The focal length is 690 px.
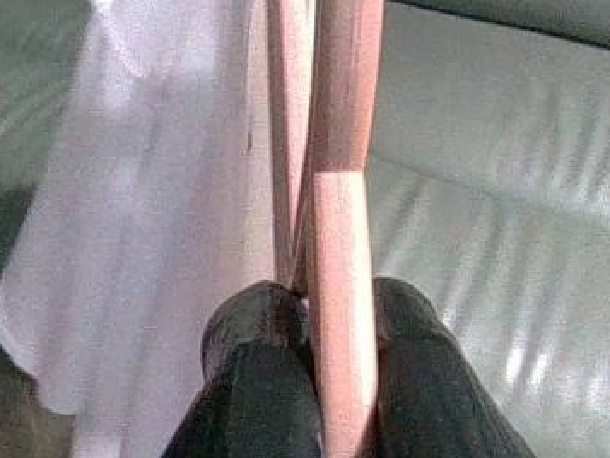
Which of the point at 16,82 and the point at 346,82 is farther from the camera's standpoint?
the point at 16,82

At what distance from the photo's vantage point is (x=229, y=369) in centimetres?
6.9

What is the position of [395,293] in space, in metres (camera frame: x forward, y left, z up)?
(0.087, -0.011, -0.008)

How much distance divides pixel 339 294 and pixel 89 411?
1.281 ft

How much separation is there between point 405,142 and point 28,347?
34.8cm

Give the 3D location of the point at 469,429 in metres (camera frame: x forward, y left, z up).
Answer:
(0.062, -0.015, -0.018)

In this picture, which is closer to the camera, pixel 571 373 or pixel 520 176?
pixel 571 373

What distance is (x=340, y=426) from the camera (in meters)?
0.066

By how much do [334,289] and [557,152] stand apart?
1.935 feet

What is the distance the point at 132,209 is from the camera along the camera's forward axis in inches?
13.17

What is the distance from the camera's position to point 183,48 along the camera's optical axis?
0.930ft

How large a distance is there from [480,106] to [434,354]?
2.029 feet

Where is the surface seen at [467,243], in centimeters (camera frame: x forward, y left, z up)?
(50.5, -11.6, -1.1)

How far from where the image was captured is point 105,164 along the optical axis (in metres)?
0.338

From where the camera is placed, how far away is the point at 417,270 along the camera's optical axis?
479 millimetres

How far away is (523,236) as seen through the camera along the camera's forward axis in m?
0.524

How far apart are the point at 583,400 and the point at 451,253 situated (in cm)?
12.8

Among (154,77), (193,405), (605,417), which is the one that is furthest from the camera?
(605,417)

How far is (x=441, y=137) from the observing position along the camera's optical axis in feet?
2.012

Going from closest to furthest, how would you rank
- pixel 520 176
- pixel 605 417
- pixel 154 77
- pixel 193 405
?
pixel 193 405 < pixel 154 77 < pixel 605 417 < pixel 520 176

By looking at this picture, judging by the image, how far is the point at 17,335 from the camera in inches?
17.40

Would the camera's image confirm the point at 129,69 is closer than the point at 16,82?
Yes

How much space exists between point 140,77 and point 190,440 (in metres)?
0.262
